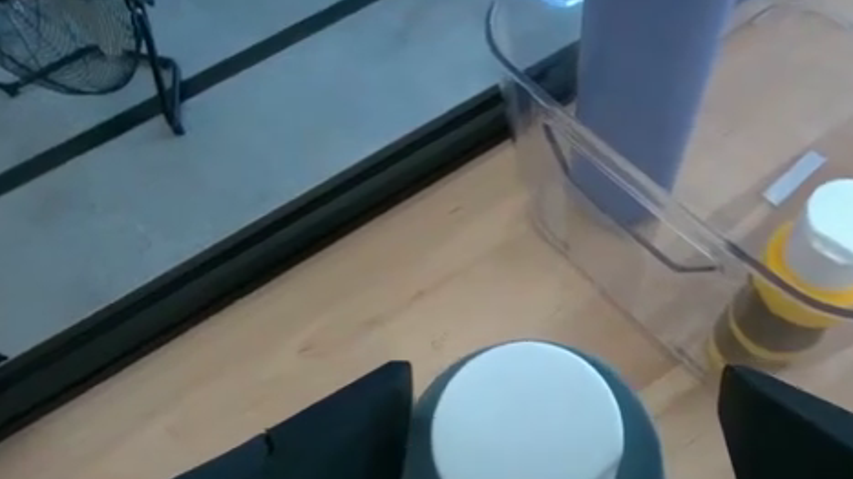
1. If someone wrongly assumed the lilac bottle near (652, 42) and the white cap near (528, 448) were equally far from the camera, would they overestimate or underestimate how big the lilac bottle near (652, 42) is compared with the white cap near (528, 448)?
Underestimate
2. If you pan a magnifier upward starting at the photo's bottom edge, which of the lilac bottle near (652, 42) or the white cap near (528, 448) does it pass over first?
The white cap
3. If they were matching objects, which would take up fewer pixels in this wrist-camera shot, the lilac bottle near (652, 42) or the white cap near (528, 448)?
The lilac bottle
